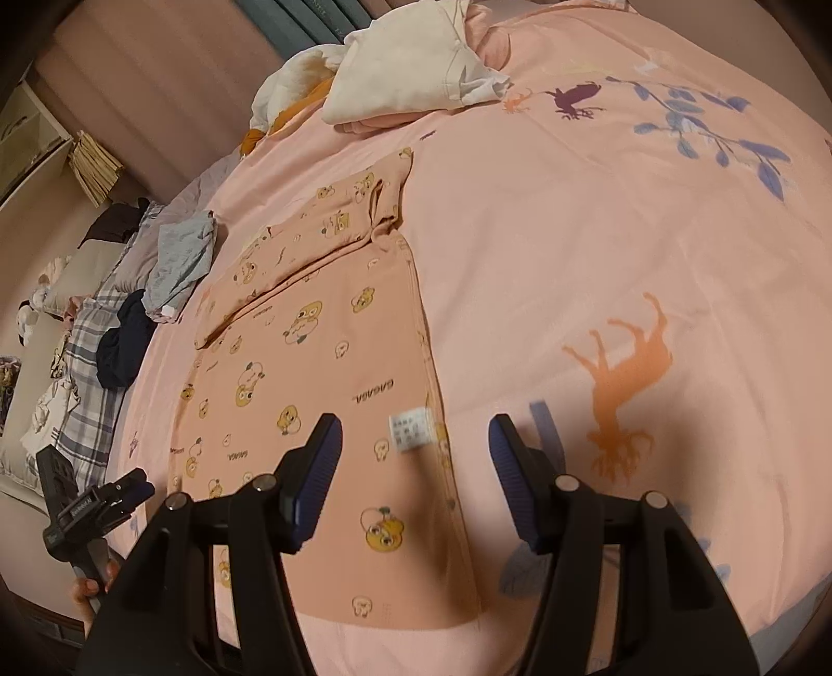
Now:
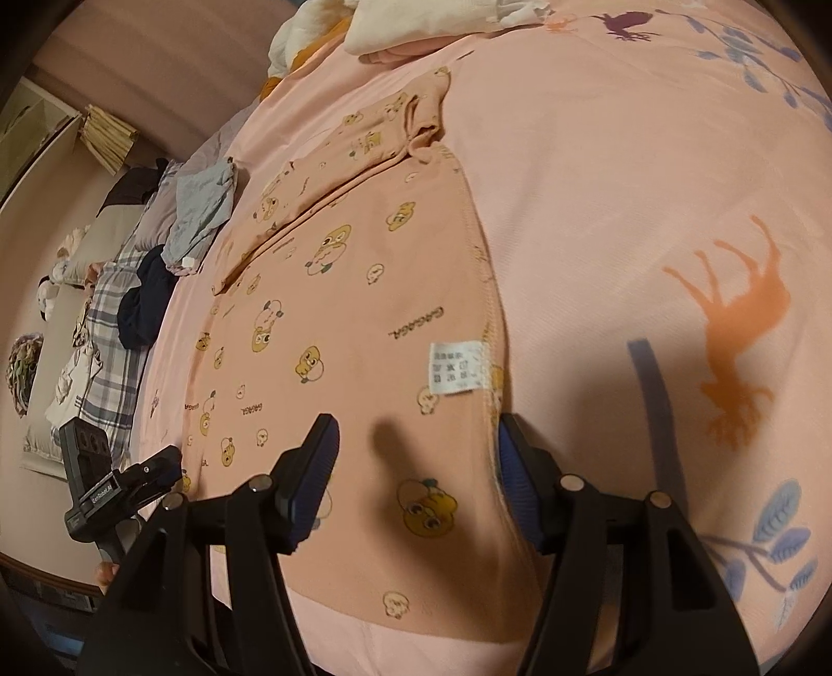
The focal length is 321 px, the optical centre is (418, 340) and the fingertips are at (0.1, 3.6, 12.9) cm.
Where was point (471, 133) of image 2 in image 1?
[424, 226]
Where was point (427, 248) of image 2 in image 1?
[383, 331]
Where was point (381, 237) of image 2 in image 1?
[347, 317]
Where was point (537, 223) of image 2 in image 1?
[468, 313]
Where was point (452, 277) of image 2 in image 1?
[400, 357]
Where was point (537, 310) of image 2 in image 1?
[465, 382]
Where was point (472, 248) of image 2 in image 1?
[416, 334]
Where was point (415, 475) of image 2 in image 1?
[373, 505]
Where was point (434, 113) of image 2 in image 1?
[394, 202]
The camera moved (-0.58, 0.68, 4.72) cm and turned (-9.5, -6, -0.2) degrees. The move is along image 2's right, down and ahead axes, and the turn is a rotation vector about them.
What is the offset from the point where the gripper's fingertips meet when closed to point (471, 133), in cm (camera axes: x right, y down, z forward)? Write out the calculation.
In image 1: (424, 226)
Lens distortion: too large to triangulate
Depth ≈ 18.7 cm
Right of the camera ≈ 3.7 cm
Down from the camera ≈ -14.4 cm
Offset = (right, down, depth) - fingertips = (3.7, -14.4, 18.7) - (0.1, 3.6, 12.9) = (3.6, -18.0, 5.8) cm
Between the fingers? no
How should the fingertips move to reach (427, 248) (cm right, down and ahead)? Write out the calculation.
In image 1: (383, 331)
Lens distortion: too large to triangulate
Depth ≈ 16.5 cm
Right of the camera = (x - centre x) * depth / focal length = (427 - 418) * 16.5 / 321 = 0.5 cm
Down from the camera = (y - centre y) * depth / focal length = (248 - 340) * 16.5 / 321 = -4.7 cm
Offset = (right, down, depth) - fingertips = (0.5, -4.7, 16.5) - (0.1, 3.6, 12.9) = (0.4, -8.3, 3.6) cm
Between the fingers? no
